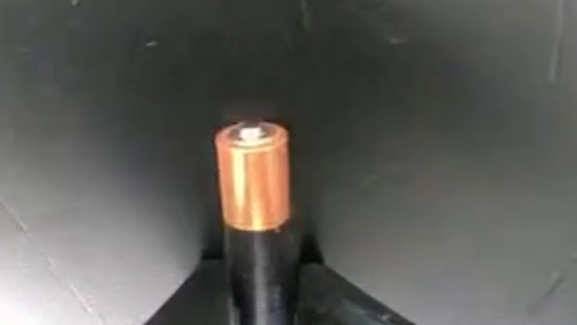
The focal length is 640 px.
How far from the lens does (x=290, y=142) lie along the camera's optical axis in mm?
95

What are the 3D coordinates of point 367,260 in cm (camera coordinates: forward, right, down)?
(10.6, 1.2, 1.6)

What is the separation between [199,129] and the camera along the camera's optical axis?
0.303 feet

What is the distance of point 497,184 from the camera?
102 mm

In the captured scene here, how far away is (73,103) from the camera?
0.088 meters

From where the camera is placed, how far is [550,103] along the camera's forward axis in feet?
0.320

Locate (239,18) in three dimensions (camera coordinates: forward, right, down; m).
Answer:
(0.087, -0.007, -0.019)

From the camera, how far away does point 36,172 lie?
9.2cm

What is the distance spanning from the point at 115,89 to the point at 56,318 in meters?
0.042

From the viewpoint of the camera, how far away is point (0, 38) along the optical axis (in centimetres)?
8.3

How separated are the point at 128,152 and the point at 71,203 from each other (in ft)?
0.042

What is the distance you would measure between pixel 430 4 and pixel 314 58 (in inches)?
0.65

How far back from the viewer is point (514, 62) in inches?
3.71

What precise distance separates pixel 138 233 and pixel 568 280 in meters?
0.071

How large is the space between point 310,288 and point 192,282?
0.018 metres

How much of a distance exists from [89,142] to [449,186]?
0.055 meters

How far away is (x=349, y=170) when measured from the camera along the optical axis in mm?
98

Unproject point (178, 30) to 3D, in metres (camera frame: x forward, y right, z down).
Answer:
(0.086, -0.015, -0.018)
